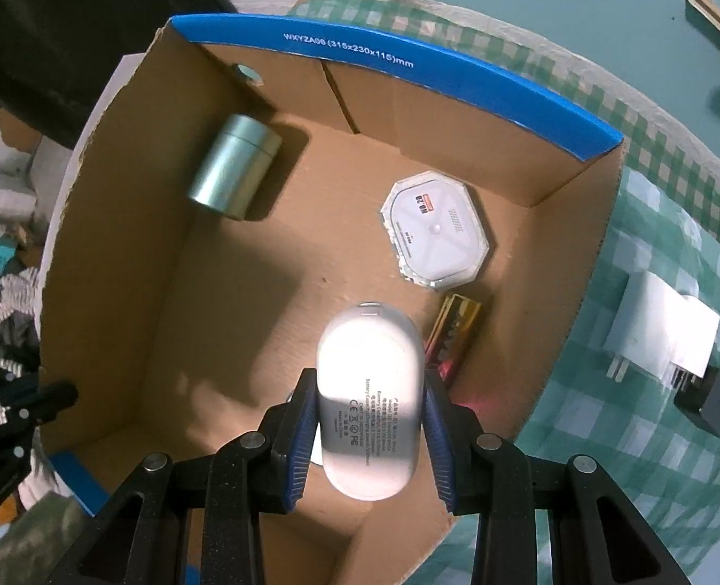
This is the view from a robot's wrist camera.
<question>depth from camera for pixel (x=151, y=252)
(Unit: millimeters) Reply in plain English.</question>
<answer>About 197 millimeters.</answer>
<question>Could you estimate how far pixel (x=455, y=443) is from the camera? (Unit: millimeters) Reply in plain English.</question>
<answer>I'd estimate 74 millimeters.</answer>
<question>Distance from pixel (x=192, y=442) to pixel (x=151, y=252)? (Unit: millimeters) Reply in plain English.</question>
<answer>Roughly 155 millimeters in a straight line.</answer>
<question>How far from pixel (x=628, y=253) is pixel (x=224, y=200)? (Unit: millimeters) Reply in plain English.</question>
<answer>Close to 270 millimeters.</answer>
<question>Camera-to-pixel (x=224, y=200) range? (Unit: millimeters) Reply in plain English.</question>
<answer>181 millimeters or so.</answer>
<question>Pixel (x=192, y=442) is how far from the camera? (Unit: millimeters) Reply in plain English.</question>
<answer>About 226 millimeters.</answer>
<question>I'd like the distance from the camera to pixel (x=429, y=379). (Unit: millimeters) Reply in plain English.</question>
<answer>The camera is 107 millimeters from pixel (x=429, y=379).</answer>
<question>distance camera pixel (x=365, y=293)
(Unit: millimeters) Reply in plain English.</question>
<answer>The camera is 202 millimeters from pixel (x=365, y=293).</answer>
